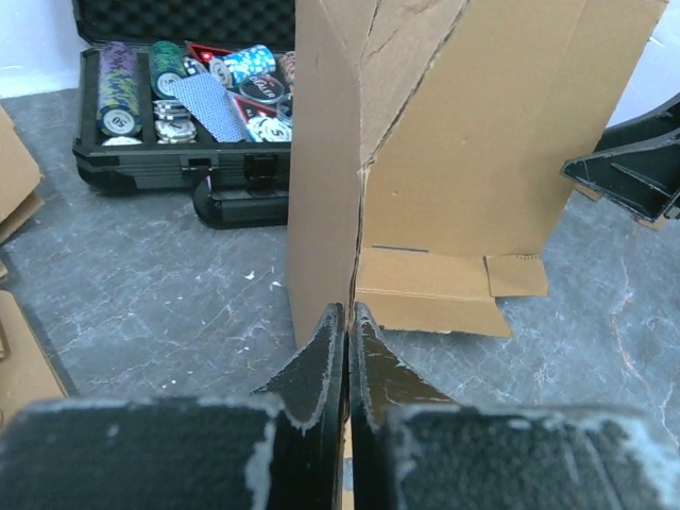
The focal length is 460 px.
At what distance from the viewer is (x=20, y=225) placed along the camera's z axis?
1.357 feet

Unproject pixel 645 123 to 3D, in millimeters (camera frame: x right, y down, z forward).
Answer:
(257, -111, 375)

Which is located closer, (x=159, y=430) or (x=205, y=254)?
(x=159, y=430)

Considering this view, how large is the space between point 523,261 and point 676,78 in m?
0.414

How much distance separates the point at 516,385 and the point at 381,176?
22.3 centimetres

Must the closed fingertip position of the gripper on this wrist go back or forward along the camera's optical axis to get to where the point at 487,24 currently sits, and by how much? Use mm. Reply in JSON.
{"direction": "forward", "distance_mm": 170}

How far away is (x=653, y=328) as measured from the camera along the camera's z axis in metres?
0.487

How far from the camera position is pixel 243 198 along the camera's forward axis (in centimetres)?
48.0

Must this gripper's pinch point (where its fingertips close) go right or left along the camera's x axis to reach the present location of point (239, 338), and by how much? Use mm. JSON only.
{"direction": "left", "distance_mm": 86}

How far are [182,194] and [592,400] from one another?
445 millimetres

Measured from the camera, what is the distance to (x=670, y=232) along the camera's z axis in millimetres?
619

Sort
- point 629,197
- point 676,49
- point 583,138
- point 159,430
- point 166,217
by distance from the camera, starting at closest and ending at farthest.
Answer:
point 159,430, point 629,197, point 583,138, point 166,217, point 676,49

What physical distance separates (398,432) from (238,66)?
0.555 metres

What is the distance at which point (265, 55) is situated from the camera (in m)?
0.548

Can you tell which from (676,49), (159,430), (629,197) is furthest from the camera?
(676,49)

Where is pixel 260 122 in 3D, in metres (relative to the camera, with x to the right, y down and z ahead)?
(-0.084, -0.140, 0.489)

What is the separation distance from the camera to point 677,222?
2.090 ft

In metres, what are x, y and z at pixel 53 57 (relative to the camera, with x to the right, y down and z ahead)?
(-0.335, -0.231, 0.542)

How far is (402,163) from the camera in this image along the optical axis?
40.2 centimetres

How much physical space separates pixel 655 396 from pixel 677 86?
46.8cm

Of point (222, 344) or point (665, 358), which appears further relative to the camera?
point (665, 358)

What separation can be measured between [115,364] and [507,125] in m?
0.366

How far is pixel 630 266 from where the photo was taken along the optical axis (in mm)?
551

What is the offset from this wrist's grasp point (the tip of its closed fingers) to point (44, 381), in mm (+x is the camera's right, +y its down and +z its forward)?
(-195, 63, 152)

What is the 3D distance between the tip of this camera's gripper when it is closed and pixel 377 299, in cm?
27.0

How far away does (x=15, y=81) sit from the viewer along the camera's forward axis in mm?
534

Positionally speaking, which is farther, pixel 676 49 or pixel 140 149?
pixel 676 49
